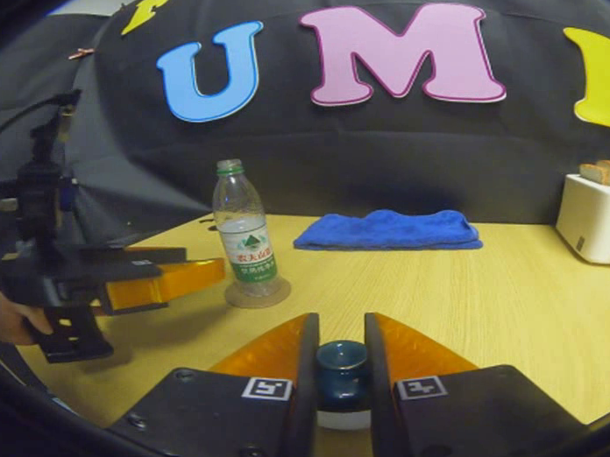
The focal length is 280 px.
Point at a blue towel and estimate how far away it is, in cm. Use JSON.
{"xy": [391, 229], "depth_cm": 57.3}
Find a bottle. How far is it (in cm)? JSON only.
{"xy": [238, 210], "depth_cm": 33.5}
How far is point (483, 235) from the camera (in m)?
0.536
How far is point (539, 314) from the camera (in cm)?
27.5
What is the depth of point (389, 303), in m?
0.362
